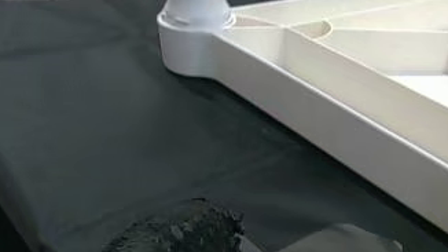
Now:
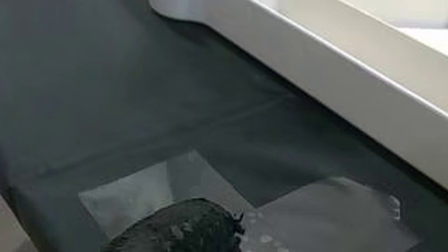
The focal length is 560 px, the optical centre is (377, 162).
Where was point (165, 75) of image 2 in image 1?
[180, 131]
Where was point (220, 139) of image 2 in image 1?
[233, 191]
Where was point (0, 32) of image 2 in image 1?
[27, 96]
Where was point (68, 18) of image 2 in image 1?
[88, 80]
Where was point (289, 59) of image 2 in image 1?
[295, 113]
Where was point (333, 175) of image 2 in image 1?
[339, 222]
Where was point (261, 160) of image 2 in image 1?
[272, 210]
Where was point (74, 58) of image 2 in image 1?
[95, 118]
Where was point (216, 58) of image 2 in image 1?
[227, 113]
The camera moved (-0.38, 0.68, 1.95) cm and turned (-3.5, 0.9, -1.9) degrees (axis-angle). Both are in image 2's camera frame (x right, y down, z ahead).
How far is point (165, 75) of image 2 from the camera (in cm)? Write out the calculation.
Match in image 1: (180, 131)
Lens distortion: small
Without the rotation = (180, 131) rotated by (3.5, -0.9, 1.9) degrees = (171, 90)
Disparity in y = 90 - 75 = 15 px
Pixels from centre = 90 - 162 = -72 px
Depth = (focal length × move down - pixels from centre × move ahead) / disparity = (560 × 0.68 - (-72) × 1.95) / 15 = (380.8 - (-140.4)) / 15 = 521.2 / 15 = 34.7 cm
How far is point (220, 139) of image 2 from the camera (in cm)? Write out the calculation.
Match in image 1: (233, 191)
Lens distortion: small
Without the rotation = (233, 191) rotated by (3.5, -0.9, 1.9) degrees = (223, 152)
Disparity in y = 152 - 139 = 13 px
Pixels from centre = 152 - 162 = -10 px
Depth = (focal length × move down - pixels from centre × move ahead) / disparity = (560 × 0.68 - (-10) × 1.95) / 13 = (380.8 - (-19.5)) / 13 = 400.3 / 13 = 30.8 cm
